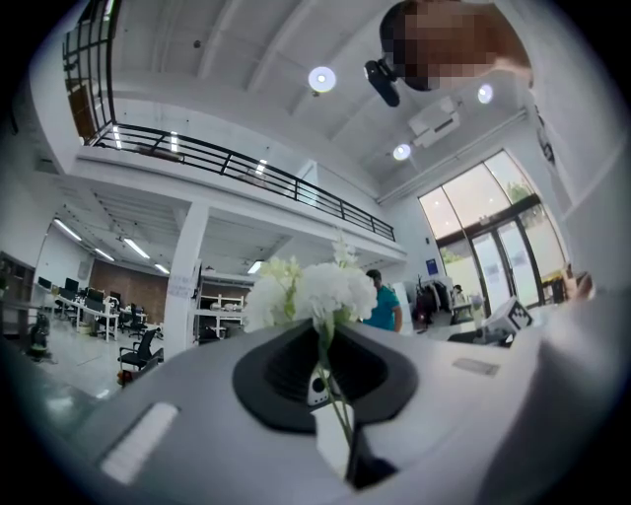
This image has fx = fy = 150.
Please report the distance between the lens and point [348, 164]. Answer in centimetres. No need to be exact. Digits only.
466
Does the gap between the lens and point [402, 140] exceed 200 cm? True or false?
True.
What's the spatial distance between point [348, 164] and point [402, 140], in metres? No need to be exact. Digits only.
2.05
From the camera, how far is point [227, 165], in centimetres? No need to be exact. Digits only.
202
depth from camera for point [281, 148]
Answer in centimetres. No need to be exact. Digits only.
439
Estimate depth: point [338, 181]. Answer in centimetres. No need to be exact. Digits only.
426
